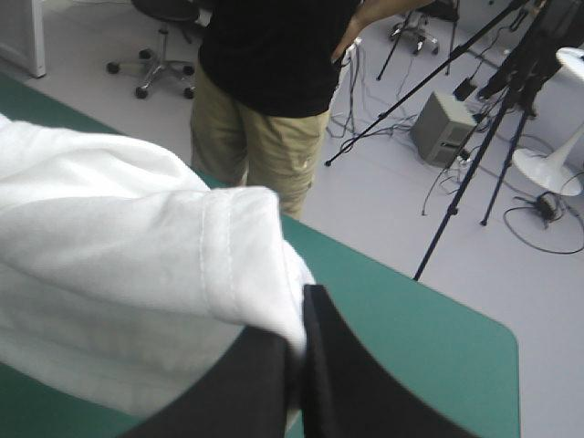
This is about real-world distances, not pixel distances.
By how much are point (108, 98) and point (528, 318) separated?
2.177m

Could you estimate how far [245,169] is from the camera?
1377mm

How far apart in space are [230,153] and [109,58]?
1.622 meters

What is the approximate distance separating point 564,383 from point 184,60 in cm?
242.6

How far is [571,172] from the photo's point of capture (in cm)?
300.7

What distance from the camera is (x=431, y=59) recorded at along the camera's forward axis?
3.938 metres

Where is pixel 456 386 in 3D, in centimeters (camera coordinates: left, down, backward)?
(-24.5, 27.9, -67.2)

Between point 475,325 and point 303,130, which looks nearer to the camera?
point 475,325

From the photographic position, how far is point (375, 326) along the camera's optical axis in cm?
71.2

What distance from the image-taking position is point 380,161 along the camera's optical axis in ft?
8.280

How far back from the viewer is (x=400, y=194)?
2330 mm

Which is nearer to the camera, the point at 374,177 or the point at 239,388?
the point at 239,388

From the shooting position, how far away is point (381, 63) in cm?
358.0

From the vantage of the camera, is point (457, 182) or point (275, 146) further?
point (457, 182)

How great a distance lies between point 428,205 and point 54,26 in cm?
230.9

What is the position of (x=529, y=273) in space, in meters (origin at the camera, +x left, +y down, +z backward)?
(-1.132, 0.358, -2.156)

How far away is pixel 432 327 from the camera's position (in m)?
0.744

